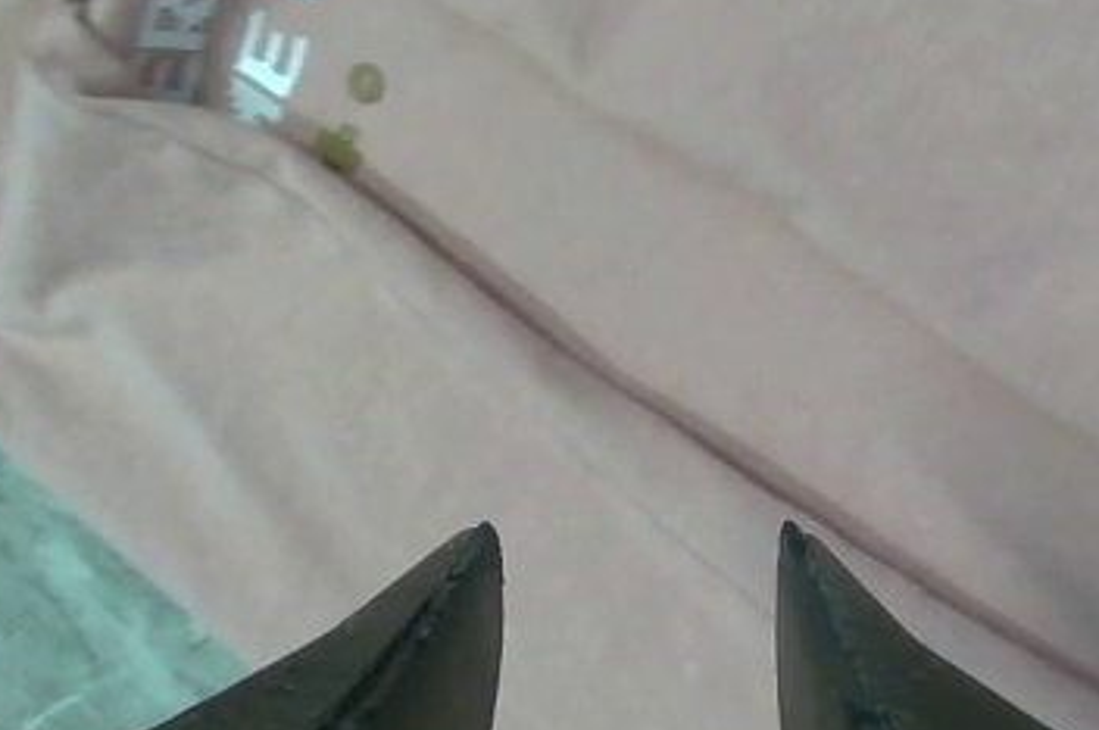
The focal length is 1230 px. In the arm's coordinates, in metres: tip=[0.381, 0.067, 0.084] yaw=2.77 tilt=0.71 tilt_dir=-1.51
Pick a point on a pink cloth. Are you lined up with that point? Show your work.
Pink cloth: at (1038, 132)
Where the gripper would land if it went straight down: (789, 422)
Gap right in the image: about 0.038 m
Gap up in the image: about 0.049 m
Image right, in the arm's axes = (cos(yaw), sin(yaw)) = (cos(2.77), sin(2.77)) = (-0.932, 0.363)
Image up, in the arm's axes = (-sin(yaw), cos(yaw)) = (-0.363, -0.932)
Move = gap right * image right + gap up * image up = 0.038 * (-0.932, 0.363) + 0.049 * (-0.363, -0.932) = (-0.053, -0.032) m
New position = tip + move = (0.381, 0.067) + (-0.053, -0.032) = (0.328, 0.035) m
Distance to move = sqrt((-0.053)^2 + (-0.032)^2) = 0.062 m
Lined up (within 0.02 m)? 0.062 >= 0.02, so no
